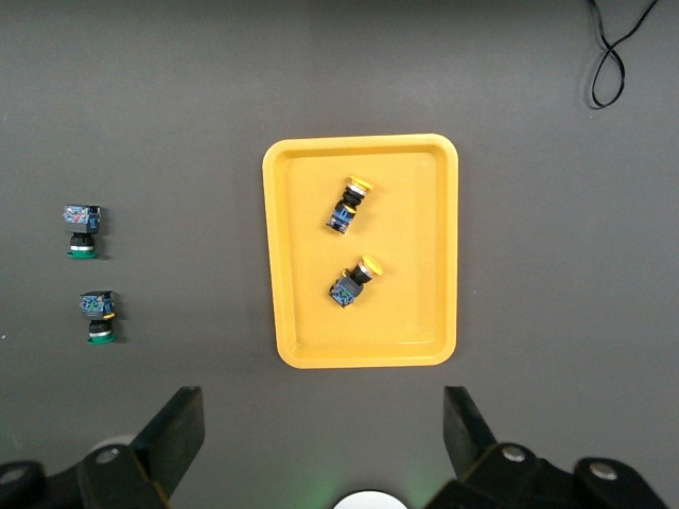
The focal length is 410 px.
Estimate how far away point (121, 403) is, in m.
0.675
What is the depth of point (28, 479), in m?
0.096
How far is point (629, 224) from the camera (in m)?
0.583
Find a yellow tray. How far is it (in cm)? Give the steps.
Position in the image: (301, 212)
Endpoints: (359, 137), (365, 367)
Apparent size = √((365 - 359)² + (367 - 137)²) = 230 px
Physical size ≈ 33.2 cm
Depth = focal length · physical size / apparent size = 410 · 33.2 / 230 = 59.2 cm
